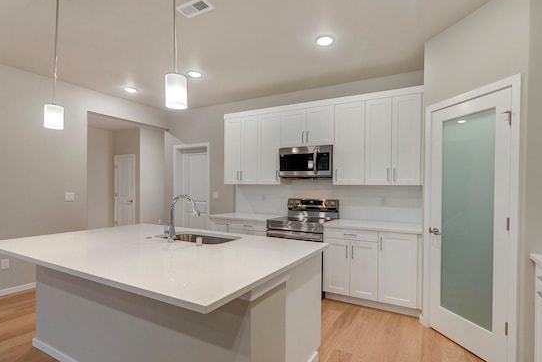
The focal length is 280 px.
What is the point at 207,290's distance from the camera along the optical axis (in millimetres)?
1154

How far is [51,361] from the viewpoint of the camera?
7.22ft

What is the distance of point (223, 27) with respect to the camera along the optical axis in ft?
8.57

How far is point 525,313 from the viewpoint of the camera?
173 centimetres

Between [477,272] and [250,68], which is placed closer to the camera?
[477,272]

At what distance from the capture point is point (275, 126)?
13.2 ft

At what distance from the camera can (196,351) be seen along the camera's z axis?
147 cm

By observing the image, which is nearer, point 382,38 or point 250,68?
point 382,38

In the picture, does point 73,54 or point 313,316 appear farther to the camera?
point 73,54

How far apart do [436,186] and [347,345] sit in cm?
164

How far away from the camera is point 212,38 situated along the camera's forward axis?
282 centimetres

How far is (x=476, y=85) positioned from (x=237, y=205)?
3665mm

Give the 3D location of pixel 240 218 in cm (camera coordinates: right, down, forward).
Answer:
(-43, 54, 398)

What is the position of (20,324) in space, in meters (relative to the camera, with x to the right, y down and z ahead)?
(-2.42, 1.40, 2.79)

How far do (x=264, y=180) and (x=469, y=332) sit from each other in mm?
2926

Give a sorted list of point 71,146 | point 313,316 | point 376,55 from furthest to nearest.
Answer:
point 71,146
point 376,55
point 313,316

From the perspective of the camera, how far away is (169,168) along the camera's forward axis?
5684 mm

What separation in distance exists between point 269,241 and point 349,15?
6.54 ft

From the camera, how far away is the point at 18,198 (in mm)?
3637

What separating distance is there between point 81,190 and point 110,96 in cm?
156

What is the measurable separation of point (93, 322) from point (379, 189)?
3161mm

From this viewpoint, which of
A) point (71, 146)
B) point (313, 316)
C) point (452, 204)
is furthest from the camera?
point (71, 146)

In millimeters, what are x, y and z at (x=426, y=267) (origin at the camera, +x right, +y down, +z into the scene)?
(1514, 842, 2573)
